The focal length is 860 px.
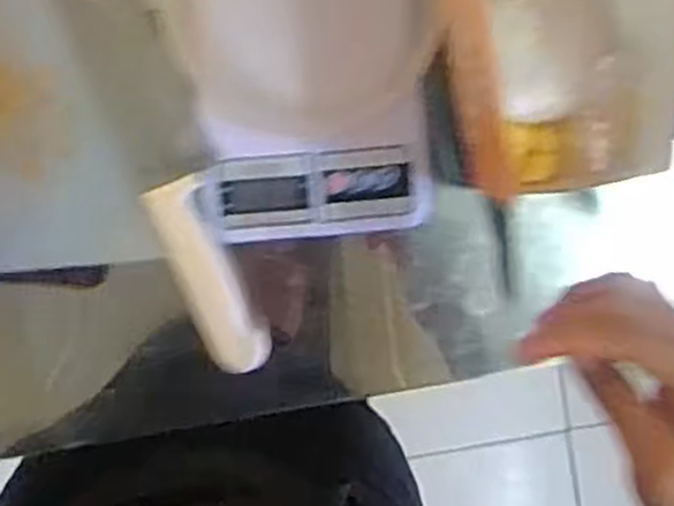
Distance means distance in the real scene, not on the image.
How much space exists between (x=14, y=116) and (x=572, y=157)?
348mm

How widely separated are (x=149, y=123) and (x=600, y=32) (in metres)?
0.289

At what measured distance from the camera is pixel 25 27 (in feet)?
1.694

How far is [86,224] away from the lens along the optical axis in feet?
1.755

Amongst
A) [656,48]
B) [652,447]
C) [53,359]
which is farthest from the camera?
[53,359]

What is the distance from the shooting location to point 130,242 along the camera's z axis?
0.540 meters

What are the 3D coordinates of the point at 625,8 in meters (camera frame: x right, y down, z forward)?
(0.176, -0.150, 0.533)

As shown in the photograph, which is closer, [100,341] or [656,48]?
[656,48]

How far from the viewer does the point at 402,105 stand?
0.522 m

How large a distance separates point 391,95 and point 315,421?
20.6 centimetres

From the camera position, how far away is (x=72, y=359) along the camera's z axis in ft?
2.566

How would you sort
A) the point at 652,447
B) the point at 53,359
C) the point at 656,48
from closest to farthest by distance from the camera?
the point at 652,447
the point at 656,48
the point at 53,359

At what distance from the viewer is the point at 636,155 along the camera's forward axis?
52.9 cm

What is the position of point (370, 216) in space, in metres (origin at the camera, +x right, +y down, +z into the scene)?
(0.020, -0.023, 0.543)

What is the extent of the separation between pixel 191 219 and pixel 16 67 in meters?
0.146

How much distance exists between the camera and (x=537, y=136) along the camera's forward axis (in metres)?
0.547

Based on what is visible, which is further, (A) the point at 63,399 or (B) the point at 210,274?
(A) the point at 63,399

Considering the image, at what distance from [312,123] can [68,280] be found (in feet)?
0.605

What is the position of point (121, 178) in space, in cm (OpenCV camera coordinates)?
(-13.6, -4.7, 53.4)

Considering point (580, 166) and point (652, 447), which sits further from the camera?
point (580, 166)

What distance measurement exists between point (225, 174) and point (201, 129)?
0.031m

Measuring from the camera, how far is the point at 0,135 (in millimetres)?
522

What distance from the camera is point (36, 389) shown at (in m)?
0.755
